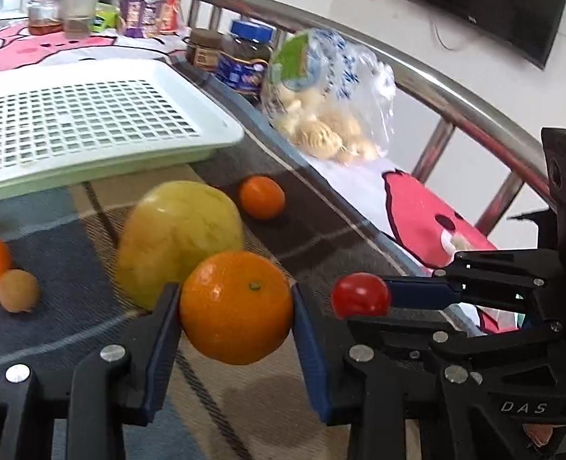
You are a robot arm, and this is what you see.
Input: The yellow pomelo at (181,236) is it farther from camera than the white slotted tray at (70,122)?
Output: no
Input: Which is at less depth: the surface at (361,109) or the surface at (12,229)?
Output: the surface at (12,229)
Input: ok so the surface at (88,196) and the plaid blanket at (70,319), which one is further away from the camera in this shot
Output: the surface at (88,196)
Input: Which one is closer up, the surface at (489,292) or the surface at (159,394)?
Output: the surface at (159,394)
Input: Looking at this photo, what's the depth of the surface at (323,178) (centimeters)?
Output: roughly 36.3 cm
